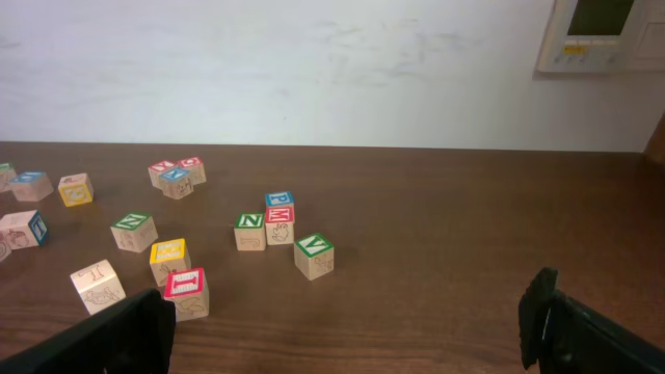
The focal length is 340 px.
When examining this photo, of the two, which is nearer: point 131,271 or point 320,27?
point 131,271

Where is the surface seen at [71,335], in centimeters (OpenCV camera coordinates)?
(-5.0, 2.9, 6.4)

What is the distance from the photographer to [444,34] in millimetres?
528

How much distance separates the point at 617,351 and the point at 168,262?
326 millimetres

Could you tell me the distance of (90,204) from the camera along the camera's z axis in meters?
0.45

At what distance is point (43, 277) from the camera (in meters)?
0.33

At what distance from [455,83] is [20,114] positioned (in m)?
0.78

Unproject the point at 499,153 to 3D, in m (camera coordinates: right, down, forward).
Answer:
(0.309, -0.059, 0.611)

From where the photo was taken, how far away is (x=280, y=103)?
0.59 meters

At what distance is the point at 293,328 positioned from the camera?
286mm

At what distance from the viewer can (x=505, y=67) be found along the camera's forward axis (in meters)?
0.55

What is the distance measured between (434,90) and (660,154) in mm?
417

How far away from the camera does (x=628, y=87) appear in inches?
21.99

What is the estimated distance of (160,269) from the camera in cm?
31.3

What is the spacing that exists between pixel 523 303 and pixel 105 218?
0.47m

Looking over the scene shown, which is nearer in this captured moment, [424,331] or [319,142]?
[424,331]

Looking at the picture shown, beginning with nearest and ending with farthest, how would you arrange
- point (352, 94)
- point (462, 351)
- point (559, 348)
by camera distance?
point (559, 348) → point (462, 351) → point (352, 94)

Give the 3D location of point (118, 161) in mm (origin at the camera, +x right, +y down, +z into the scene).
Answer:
(-356, -41, 567)

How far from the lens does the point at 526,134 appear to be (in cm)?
60.5

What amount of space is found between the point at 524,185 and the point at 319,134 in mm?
344

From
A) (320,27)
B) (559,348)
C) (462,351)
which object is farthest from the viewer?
(320,27)

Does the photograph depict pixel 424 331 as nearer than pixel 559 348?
No

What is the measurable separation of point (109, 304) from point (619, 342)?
356 mm
